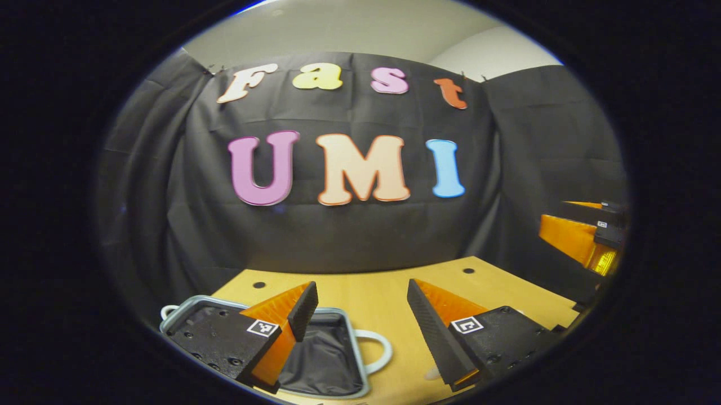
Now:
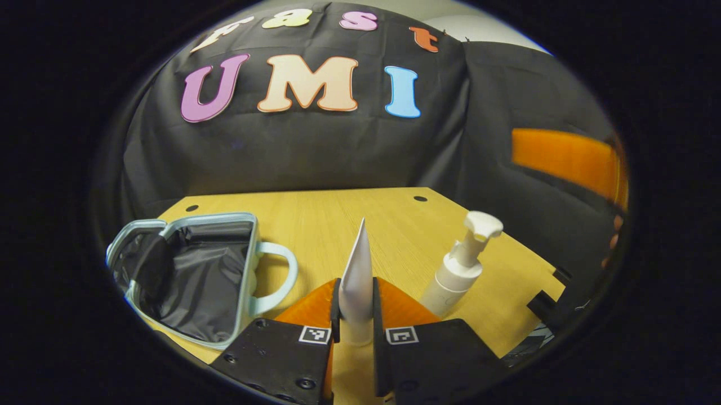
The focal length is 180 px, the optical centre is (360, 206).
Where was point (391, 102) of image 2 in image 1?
[438, 183]
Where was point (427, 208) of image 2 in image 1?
[476, 279]
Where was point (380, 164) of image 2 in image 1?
[433, 243]
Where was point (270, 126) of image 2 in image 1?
[333, 218]
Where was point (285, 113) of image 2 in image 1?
[346, 206]
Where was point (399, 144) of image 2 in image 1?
[448, 222]
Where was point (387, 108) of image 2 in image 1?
[435, 190]
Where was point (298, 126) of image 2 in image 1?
[358, 218]
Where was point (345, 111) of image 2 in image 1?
[399, 200]
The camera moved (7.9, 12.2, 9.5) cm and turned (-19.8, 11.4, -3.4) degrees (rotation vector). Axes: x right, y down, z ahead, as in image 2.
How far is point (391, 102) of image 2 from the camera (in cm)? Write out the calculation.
Same point in image 1: (438, 183)
Lens distortion: too large to triangulate
Depth by eye ≈ 57.2 cm
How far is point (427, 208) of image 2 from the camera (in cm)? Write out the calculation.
Same point in image 1: (476, 279)
Lens distortion: too large to triangulate
Depth by eye ≈ 59.1 cm
